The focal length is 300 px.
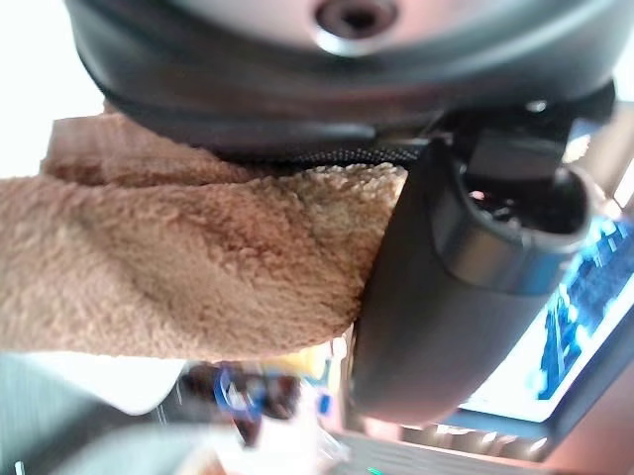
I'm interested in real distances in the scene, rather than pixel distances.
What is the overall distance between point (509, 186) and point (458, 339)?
0.035 m

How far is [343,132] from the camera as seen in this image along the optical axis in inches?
2.52

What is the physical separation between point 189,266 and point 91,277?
30 mm

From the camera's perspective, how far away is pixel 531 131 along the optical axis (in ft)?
0.178

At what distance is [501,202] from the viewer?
62mm

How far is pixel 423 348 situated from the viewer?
72 mm

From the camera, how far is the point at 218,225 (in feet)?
0.256

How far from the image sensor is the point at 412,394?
80 mm

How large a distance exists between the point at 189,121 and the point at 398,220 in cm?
5.1

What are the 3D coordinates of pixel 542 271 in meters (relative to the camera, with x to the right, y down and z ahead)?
(0.039, 0.004, 0.056)

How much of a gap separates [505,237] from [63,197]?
11.6 centimetres

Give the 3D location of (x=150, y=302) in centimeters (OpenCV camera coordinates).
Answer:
(-5.6, 1.5, 9.1)

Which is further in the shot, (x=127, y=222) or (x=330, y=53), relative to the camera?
(x=127, y=222)

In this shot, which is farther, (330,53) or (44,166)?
(44,166)

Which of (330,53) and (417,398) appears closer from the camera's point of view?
(330,53)

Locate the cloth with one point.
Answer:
[188, 266]

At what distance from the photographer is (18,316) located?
87mm

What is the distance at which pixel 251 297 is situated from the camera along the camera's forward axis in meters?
0.084
